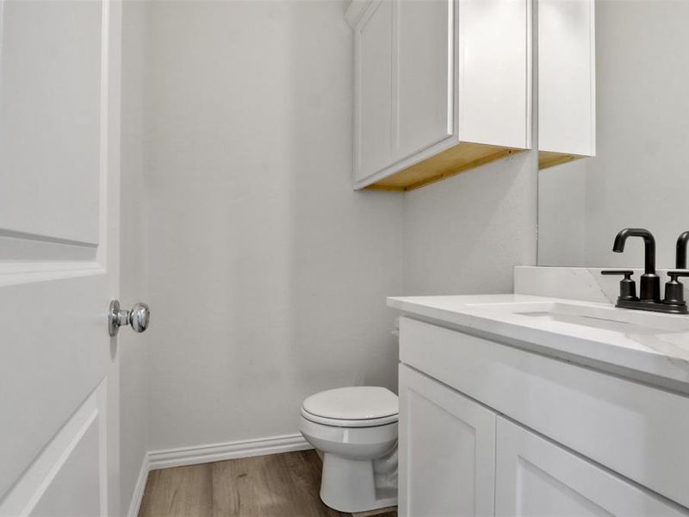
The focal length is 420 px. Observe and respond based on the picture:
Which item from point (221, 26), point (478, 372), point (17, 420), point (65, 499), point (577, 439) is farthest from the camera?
point (221, 26)

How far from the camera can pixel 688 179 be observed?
96 cm

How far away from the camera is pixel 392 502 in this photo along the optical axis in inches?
65.4

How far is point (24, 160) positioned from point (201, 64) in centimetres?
189

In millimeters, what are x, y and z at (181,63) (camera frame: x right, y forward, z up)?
(-769, 1962, 919)

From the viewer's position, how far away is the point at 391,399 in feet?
5.68

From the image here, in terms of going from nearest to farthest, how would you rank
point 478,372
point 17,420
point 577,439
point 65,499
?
point 17,420 < point 65,499 < point 577,439 < point 478,372

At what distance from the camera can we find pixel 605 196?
3.81 feet

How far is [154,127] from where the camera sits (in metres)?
1.93

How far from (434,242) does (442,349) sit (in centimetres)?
106

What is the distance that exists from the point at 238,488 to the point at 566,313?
58.4 inches

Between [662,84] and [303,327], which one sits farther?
[303,327]

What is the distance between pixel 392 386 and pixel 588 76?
168 cm

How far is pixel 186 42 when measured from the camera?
197 centimetres

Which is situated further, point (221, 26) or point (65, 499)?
point (221, 26)

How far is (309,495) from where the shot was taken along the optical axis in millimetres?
1714

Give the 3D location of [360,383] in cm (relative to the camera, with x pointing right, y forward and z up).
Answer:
(9, 223, -67)

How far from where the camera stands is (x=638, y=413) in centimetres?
55

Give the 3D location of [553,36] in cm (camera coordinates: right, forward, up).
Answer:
(66, 131, 70)

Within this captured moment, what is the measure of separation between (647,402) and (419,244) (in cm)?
160

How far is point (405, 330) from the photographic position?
1155 millimetres

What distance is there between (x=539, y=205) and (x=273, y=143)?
1.31 m
